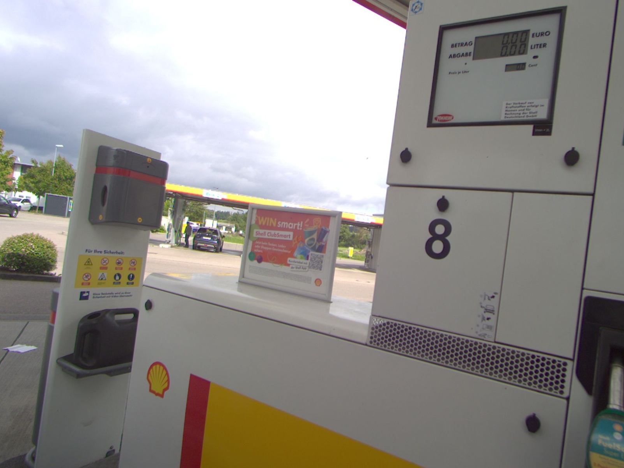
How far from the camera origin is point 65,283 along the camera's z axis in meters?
8.31

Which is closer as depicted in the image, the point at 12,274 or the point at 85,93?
the point at 85,93

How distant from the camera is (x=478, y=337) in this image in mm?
8428

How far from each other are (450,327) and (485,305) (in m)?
2.00

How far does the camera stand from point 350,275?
74.3ft

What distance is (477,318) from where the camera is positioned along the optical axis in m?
10.5

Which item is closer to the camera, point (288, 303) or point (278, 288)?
point (288, 303)

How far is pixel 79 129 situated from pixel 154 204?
47 centimetres

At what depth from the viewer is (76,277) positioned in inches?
409

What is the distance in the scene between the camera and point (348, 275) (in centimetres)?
2265

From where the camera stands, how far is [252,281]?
14.4 metres

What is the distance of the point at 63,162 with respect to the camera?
51.2 metres

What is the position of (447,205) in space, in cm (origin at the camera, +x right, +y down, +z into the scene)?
(1136, -226, 3160)

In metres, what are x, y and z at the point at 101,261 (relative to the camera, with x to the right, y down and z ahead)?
(-7.43, 0.96, 14.22)

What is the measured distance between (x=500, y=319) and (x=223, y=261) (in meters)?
13.5

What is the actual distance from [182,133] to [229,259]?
20233mm

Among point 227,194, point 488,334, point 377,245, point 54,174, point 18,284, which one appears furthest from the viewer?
point 54,174

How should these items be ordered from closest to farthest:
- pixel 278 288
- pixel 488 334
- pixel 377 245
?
pixel 488 334 → pixel 278 288 → pixel 377 245

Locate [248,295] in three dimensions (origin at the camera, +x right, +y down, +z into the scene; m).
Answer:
(-1.78, 1.68, 11.05)

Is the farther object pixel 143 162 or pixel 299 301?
pixel 299 301

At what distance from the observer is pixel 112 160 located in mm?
1983

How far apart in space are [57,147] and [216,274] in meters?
45.3

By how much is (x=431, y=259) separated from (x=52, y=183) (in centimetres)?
4507
